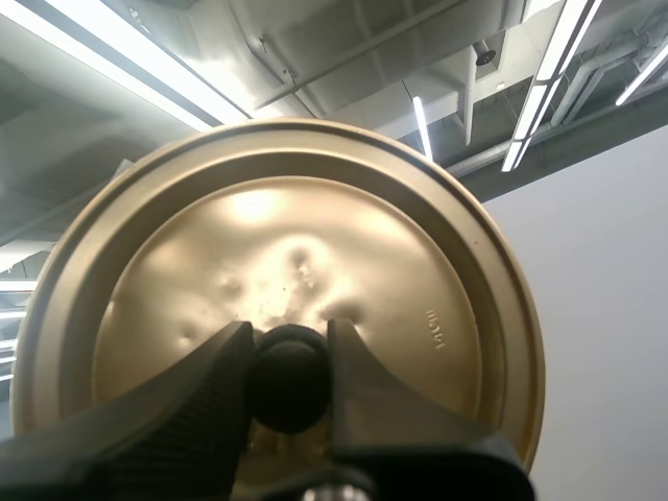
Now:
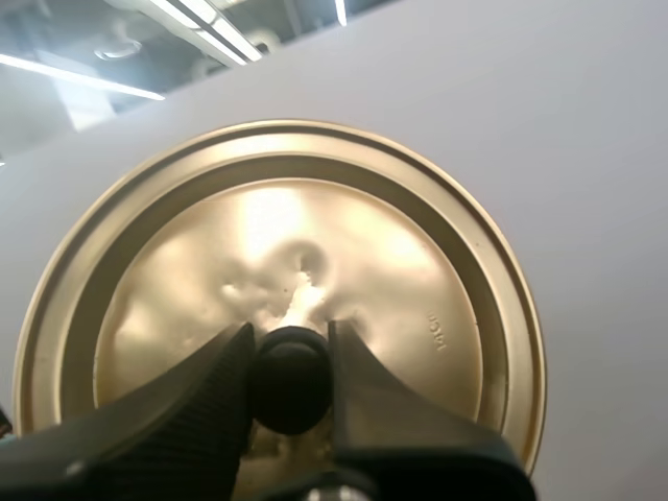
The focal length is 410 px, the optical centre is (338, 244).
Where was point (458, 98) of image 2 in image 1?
[556, 266]
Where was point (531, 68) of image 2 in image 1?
[620, 239]
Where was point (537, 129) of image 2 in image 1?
[637, 290]
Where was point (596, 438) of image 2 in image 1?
out of view
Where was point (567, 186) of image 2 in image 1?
out of view
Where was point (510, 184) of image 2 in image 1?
[621, 340]
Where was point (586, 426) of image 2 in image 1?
out of view
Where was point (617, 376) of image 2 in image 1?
out of view
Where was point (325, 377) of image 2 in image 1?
on the gripper
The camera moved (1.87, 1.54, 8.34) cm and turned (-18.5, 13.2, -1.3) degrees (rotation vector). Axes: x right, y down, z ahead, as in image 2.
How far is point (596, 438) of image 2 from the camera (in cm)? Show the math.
Same point in image 1: out of view, so can't triangulate
Depth ≈ 45.0 cm
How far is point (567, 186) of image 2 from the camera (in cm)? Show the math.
Same point in image 1: out of view, so can't triangulate
Depth ≈ 37.6 cm
